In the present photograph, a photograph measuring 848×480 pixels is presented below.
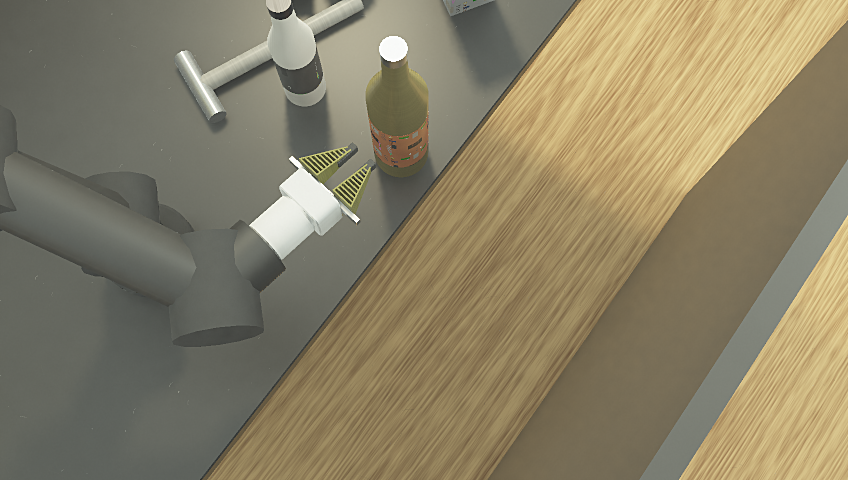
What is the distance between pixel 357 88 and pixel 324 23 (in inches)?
4.19

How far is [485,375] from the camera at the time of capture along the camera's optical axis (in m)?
1.844

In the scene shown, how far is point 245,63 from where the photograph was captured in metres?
1.208

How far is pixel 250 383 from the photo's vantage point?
3.645 feet

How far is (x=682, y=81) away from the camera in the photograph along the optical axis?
202.9cm

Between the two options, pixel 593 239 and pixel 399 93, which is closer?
pixel 399 93

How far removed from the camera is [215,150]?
3.930ft

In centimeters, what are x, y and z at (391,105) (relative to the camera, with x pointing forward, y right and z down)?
(98.4, -3.8, -15.6)

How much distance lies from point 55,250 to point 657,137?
59.01 inches

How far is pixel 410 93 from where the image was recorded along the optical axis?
38.54 inches

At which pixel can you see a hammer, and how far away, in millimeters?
[248, 60], 1209 millimeters

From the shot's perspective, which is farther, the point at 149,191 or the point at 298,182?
the point at 149,191

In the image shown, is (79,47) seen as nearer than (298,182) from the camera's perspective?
No

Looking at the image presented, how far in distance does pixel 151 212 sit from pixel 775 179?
2.288 feet

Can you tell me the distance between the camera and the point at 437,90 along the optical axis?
1.222 m

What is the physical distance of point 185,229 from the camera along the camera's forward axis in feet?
3.710

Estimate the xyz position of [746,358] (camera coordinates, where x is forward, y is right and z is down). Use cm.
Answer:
(55.5, 21.1, 7.7)

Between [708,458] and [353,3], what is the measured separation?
1210mm
